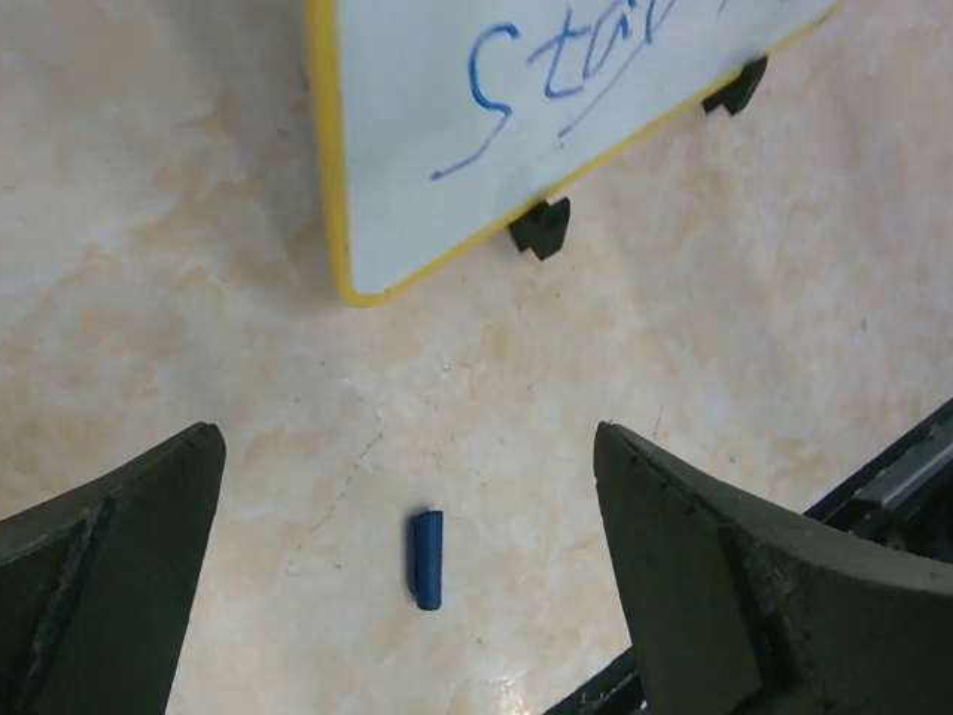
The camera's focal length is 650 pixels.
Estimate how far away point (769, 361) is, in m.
0.379
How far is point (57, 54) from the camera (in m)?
0.225
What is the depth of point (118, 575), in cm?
9.8
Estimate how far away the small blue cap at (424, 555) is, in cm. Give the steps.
Actual size ~ 4.3 cm
Endpoints: (424, 510), (424, 609)
Apparent size = 609 - 510 = 99 px
Distance = focal length * actual size / apparent size = 650 * 4.3 / 99 = 28.2 cm
